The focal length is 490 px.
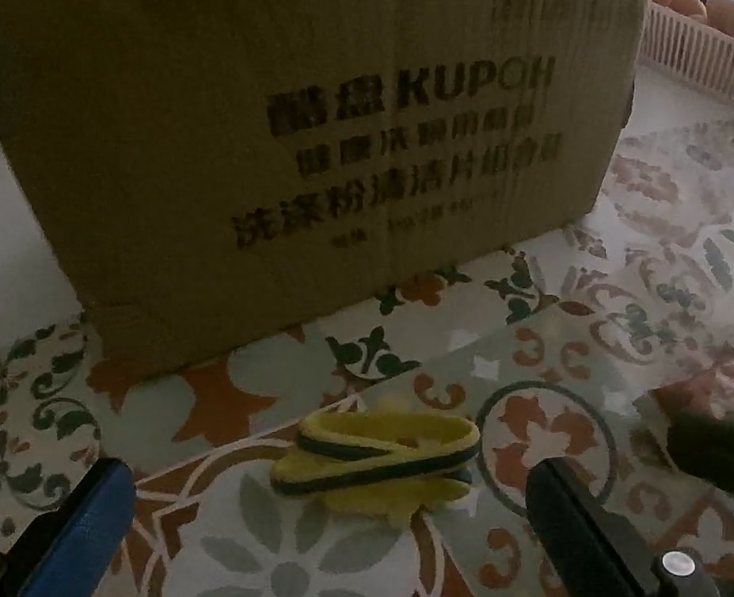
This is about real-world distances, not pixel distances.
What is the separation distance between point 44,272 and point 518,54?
237 mm

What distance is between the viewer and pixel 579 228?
228 millimetres

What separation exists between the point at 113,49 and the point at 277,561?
0.461 ft

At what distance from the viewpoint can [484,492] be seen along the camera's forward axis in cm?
13.9

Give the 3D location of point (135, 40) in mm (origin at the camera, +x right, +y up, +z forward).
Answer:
(-50, 59, 89)

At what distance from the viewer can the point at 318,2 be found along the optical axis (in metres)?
0.103

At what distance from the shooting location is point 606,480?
0.139 m

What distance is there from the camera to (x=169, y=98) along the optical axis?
103 millimetres

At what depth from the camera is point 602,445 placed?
148 mm

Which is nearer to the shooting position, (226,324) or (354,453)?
(354,453)

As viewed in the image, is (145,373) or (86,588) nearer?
(86,588)

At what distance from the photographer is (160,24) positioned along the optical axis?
8.9 cm

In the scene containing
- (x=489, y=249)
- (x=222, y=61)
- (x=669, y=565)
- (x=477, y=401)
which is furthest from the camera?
(x=489, y=249)

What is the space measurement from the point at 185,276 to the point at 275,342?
0.161ft

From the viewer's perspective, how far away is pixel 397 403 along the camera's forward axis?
162 mm

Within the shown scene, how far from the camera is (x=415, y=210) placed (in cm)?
17.1

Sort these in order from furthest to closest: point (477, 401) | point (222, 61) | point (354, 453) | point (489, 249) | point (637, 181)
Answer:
point (637, 181) → point (489, 249) → point (477, 401) → point (354, 453) → point (222, 61)

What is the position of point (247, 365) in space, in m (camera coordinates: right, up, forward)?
(-0.043, -0.024, 0.173)

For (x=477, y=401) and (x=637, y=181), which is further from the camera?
(x=637, y=181)

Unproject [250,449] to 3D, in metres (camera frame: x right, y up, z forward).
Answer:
(-0.037, -0.049, 0.150)

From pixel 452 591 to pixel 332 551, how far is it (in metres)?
0.037

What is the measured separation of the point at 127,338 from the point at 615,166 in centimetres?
28.4

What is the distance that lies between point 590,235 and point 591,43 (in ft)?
0.332
